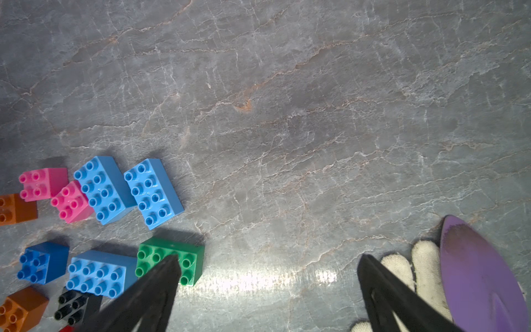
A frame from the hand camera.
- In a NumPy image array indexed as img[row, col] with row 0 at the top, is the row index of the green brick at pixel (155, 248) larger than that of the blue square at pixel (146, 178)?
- yes
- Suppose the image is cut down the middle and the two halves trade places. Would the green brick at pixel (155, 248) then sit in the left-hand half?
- no
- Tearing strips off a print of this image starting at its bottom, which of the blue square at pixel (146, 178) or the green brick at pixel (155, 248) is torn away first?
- the green brick
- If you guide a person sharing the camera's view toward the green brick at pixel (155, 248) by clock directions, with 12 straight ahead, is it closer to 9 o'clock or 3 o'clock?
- 9 o'clock
